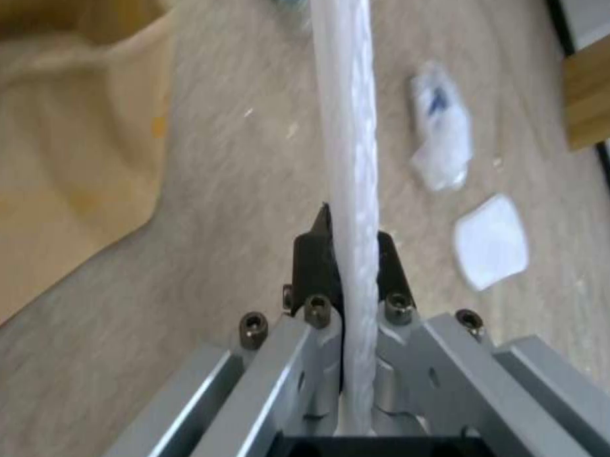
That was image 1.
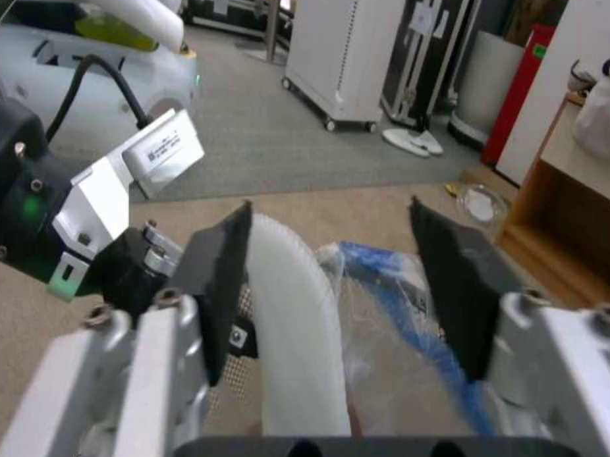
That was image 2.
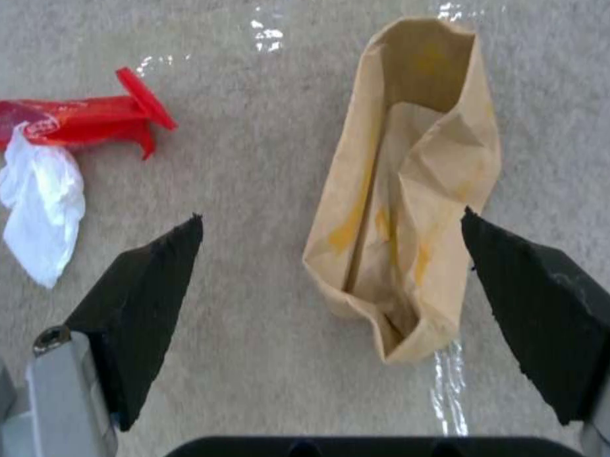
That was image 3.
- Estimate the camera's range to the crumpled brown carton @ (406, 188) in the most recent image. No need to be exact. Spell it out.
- two hundred forty-two millimetres
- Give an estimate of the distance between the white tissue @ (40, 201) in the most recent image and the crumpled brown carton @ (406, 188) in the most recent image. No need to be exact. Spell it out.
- three hundred eighteen millimetres
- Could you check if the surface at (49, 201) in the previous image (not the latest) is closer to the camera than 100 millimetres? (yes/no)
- no
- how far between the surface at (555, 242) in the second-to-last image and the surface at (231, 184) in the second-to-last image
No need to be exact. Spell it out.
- one thousand one hundred sixty-eight millimetres
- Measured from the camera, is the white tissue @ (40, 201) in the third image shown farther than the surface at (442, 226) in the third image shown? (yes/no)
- yes
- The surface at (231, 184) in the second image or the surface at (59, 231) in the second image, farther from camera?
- the surface at (231, 184) in the second image
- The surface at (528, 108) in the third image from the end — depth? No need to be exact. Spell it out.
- nine hundred eight millimetres
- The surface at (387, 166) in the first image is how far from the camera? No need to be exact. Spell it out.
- three hundred eighty-six millimetres
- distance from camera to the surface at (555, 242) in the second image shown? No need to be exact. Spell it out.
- one thousand one hundred fifty-one millimetres
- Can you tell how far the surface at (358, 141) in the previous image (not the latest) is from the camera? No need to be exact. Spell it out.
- one thousand six hundred twenty-one millimetres
